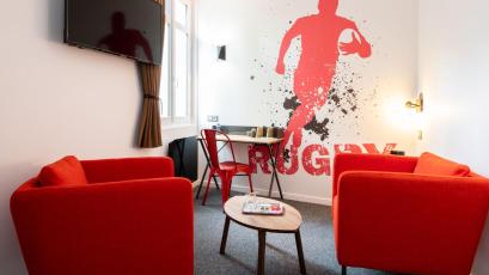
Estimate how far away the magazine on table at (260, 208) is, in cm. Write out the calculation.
Opposite edges: (242, 206), (284, 208)
Actual size ≈ 31.7 cm
Size in the image = sqrt((284 - 242)^2 + (208 - 206)^2) = 42 px
Focal length ≈ 260 px
Distance from the camera = focal length * actual size / size in the image = 260 * 31.7 / 42 = 196.2 cm
